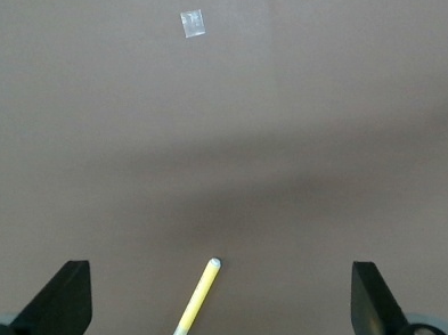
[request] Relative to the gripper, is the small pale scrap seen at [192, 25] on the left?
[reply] yes
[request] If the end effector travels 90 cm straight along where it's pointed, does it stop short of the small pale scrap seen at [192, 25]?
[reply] no
